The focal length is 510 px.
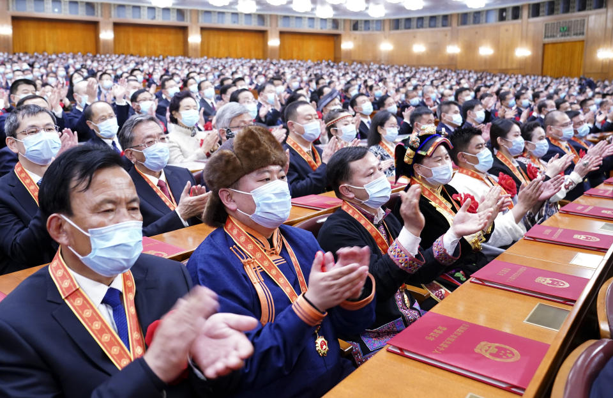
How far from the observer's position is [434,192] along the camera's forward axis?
3.21 meters

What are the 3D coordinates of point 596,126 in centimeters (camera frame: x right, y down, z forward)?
(523, -131, 923)

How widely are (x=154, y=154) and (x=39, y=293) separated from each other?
2014mm

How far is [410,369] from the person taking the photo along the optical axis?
1.55m

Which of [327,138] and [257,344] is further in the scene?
[327,138]

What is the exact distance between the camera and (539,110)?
9.00 m

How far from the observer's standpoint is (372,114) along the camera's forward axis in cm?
1165

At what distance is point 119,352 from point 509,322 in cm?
131

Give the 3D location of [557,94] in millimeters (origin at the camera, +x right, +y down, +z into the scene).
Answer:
(6653, -2780, 13578)

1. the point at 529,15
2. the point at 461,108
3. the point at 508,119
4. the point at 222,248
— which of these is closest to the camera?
the point at 222,248

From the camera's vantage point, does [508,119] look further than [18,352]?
Yes

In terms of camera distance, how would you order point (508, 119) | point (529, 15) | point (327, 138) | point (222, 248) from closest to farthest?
point (222, 248) → point (508, 119) → point (327, 138) → point (529, 15)

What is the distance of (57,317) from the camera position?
1.37 m

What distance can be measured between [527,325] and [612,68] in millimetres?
24869

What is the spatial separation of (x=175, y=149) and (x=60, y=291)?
4064mm

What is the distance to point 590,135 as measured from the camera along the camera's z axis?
8359mm

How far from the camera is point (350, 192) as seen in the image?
2637mm

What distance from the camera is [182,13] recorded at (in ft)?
94.6

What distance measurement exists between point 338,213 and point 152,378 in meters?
1.48

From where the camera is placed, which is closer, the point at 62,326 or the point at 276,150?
the point at 62,326

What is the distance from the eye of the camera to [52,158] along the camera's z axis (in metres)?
3.12

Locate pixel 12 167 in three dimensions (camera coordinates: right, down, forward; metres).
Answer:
(-2.14, -0.23, 3.73)

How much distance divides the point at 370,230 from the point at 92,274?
1.38 m
